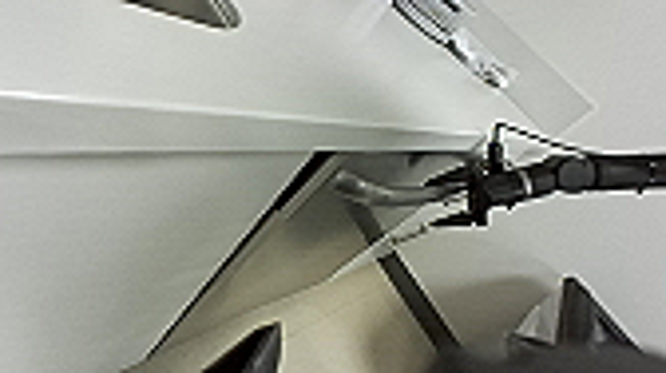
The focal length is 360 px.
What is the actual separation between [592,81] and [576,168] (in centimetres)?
69.2

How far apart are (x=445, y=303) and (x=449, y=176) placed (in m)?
1.02

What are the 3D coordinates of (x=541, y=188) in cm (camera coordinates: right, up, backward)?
(37.4, -0.4, -64.6)

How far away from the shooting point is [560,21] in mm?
1153

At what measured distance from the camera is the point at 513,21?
1.23 meters

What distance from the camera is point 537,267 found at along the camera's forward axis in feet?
4.22

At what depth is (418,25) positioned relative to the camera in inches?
38.44

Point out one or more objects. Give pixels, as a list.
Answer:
- curved grey handle [366,192]

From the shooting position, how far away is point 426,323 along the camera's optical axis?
1576mm

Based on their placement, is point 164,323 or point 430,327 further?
point 430,327

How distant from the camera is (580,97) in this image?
1144 mm

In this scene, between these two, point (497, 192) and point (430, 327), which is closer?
point (497, 192)

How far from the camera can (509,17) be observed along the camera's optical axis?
1.24m

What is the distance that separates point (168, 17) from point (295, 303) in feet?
3.77

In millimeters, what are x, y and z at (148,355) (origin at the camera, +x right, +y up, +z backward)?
(-413, -379, -808)

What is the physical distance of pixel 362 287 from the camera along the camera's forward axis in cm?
155.0

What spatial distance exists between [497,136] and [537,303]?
90.3cm

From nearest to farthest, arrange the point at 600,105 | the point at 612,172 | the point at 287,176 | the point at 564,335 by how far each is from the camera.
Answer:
the point at 287,176 → the point at 612,172 → the point at 564,335 → the point at 600,105
